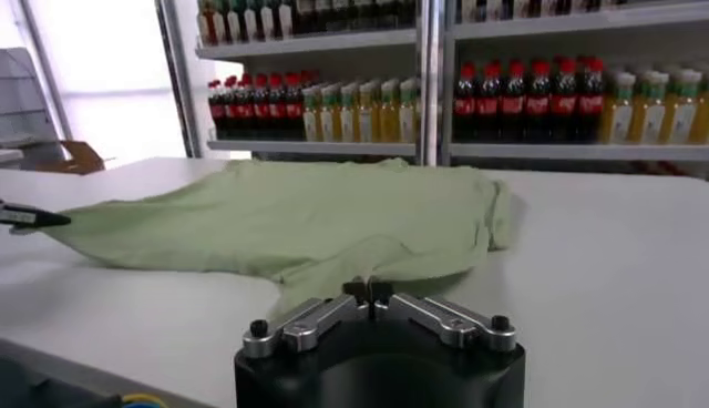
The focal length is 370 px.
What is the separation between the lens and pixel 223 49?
4.531 ft

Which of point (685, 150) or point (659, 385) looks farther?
point (685, 150)

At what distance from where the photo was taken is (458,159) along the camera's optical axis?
1332 mm

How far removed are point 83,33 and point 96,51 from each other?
13.2 cm

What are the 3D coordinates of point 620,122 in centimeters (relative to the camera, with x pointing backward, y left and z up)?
(-103.6, -74.7, 24.3)

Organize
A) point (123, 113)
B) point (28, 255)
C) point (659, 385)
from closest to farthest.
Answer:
point (659, 385) < point (28, 255) < point (123, 113)

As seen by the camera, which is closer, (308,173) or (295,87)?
(308,173)

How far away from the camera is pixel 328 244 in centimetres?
45.0

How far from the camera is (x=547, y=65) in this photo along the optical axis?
1.078m

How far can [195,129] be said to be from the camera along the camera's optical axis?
7.658 feet

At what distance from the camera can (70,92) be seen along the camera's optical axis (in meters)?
2.599

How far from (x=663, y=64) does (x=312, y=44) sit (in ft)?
3.707

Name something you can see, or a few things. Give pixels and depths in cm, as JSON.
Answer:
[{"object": "shirt", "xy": [298, 223], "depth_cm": 51.8}, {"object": "tabletop", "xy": [598, 255], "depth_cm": 41.1}]

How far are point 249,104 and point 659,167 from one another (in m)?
1.434

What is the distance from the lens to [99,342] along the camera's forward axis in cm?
30.6

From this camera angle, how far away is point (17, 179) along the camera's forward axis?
2.741 ft

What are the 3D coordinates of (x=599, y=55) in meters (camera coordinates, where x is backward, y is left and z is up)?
(-1.261, -0.836, 0.526)

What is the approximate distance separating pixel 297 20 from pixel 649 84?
1.102 metres
